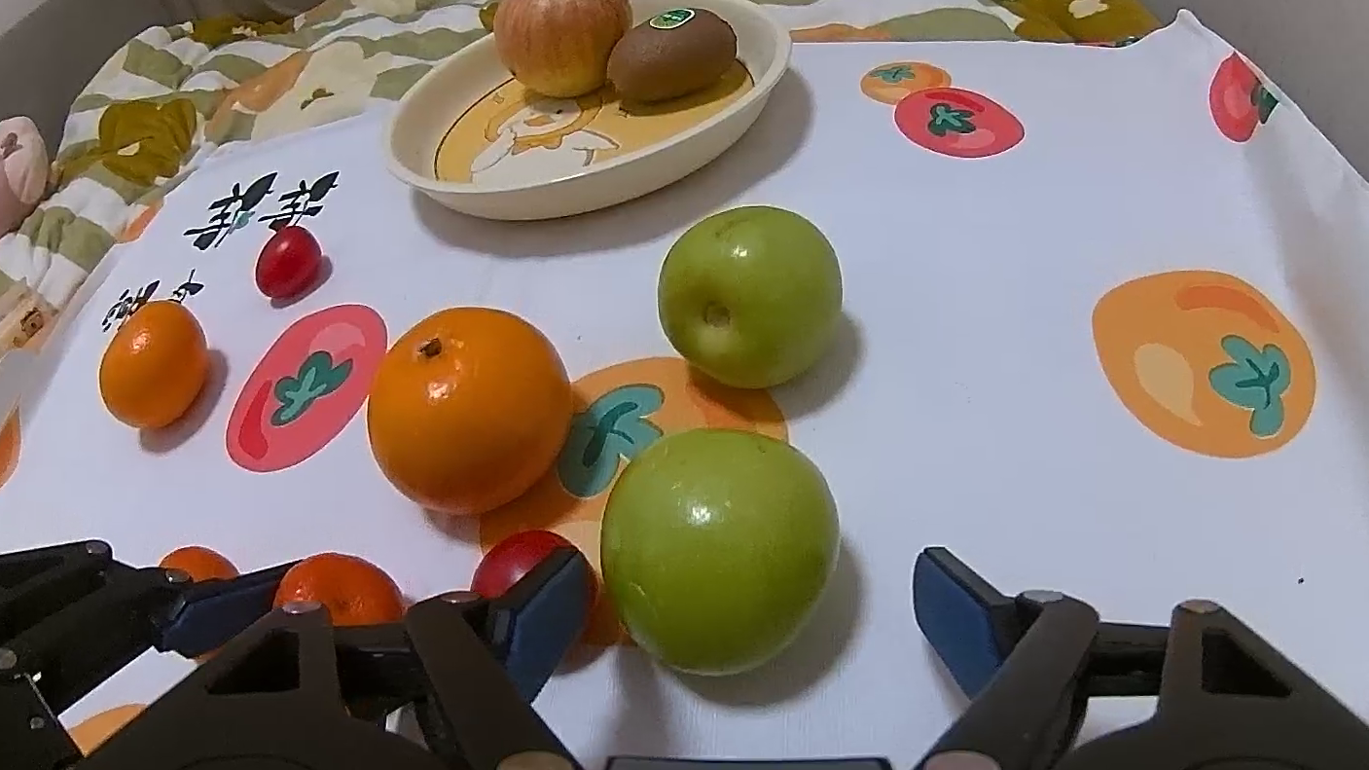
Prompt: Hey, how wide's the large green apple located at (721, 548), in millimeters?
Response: ~50 mm

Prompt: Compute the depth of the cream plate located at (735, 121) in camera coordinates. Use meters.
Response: ~0.273 m

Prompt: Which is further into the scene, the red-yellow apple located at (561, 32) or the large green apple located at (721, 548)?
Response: the red-yellow apple

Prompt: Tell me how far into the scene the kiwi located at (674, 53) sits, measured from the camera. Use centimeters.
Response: ~30.7 cm

